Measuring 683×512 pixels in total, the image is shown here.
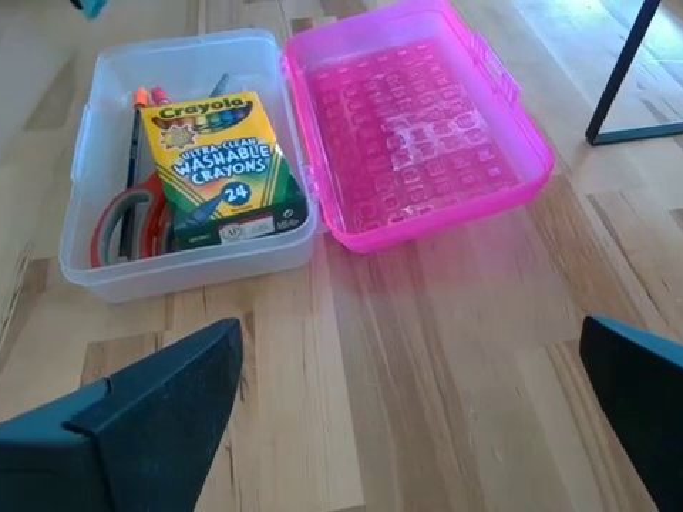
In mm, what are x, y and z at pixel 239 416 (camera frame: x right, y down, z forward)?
(-48, 77, 225)

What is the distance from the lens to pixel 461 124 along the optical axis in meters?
0.34

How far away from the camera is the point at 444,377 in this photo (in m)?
0.23

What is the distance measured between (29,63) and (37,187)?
6.49 inches

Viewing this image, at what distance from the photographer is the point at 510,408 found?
0.22 m

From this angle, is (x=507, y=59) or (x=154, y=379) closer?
(x=154, y=379)

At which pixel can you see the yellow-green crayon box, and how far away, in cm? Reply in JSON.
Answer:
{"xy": [221, 164], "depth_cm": 26.6}

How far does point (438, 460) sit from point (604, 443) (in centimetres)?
7.8

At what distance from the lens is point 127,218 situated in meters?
0.29

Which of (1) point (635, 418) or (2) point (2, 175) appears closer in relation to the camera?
(1) point (635, 418)

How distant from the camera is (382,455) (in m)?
0.21

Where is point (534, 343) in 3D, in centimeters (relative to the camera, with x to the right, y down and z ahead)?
(10.2, 4.6, 23.8)

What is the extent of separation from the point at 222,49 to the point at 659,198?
1.104ft

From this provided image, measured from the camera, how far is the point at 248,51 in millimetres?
371

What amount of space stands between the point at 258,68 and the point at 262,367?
25.3cm

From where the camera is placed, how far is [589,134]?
324mm

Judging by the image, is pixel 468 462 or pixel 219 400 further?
pixel 468 462

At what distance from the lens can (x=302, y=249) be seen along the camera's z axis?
25.1cm
